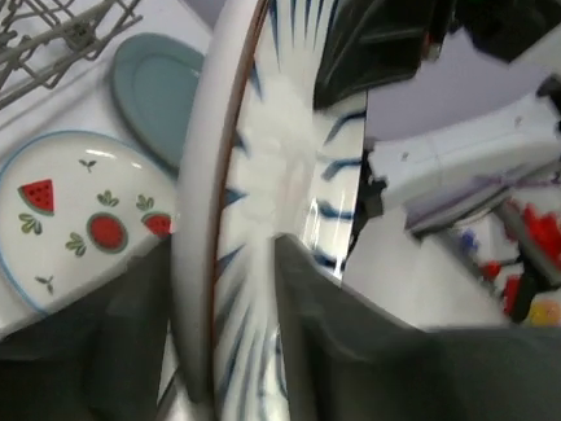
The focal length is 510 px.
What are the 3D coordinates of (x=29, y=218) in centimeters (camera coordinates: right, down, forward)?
(-20.4, 0.7, 39.8)

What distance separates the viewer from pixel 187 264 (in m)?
0.109

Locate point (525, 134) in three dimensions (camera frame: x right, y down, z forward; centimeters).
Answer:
(24.6, -7.8, 52.3)

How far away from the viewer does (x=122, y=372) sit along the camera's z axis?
8.5cm

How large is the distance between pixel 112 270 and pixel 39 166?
0.363 ft

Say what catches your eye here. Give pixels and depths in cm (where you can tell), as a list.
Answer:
- striped plate (279, 148)
- fruit plate (78, 231): 42.6 cm

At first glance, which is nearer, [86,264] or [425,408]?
[425,408]

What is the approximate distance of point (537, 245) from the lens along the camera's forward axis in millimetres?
1308

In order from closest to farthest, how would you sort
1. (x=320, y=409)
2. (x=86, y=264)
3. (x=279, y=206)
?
(x=320, y=409)
(x=279, y=206)
(x=86, y=264)

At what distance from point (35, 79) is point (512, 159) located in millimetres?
479

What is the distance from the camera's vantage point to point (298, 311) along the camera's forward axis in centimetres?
8.7

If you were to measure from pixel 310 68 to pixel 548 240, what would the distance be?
129.8 centimetres

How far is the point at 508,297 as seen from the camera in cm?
114.8

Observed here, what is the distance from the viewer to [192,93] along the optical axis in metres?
0.632

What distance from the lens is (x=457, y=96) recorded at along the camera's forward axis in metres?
0.799

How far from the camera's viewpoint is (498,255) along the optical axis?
4.009ft

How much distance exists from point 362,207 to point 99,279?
28.0 centimetres

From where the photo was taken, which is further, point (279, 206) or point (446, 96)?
point (446, 96)
